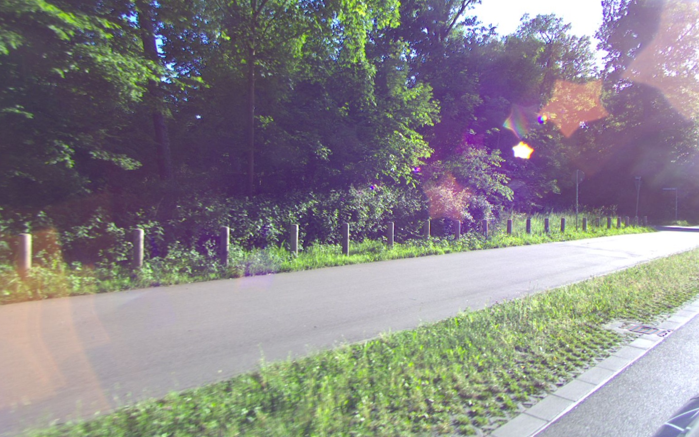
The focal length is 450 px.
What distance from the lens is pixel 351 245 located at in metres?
11.7

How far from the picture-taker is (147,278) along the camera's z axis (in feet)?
24.0

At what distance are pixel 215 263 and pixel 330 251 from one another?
9.64 feet

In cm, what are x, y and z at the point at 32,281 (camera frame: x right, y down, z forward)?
(-460, 88, 623)

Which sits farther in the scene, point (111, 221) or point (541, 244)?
point (541, 244)

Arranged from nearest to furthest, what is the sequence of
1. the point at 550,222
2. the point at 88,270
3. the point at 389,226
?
1. the point at 88,270
2. the point at 389,226
3. the point at 550,222

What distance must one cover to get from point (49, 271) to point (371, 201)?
8.23m

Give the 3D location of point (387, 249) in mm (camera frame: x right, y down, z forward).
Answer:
(963, 751, 11515)

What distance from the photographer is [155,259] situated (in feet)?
26.6

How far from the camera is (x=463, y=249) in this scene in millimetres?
13576

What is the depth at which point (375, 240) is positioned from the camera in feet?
40.4

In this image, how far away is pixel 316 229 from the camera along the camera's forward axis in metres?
11.4

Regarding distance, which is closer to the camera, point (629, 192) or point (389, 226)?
point (389, 226)

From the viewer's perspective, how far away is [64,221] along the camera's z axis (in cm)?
776

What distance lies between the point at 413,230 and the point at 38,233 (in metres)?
9.87

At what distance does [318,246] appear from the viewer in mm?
10121

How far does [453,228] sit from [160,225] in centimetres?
966

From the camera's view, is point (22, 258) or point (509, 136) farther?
point (509, 136)

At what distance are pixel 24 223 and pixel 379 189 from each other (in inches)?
371

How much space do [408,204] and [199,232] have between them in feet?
23.2

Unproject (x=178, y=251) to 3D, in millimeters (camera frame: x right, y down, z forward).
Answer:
(-3146, 585, 8030)

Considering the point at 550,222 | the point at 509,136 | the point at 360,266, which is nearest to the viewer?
the point at 360,266

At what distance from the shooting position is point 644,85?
3962 cm
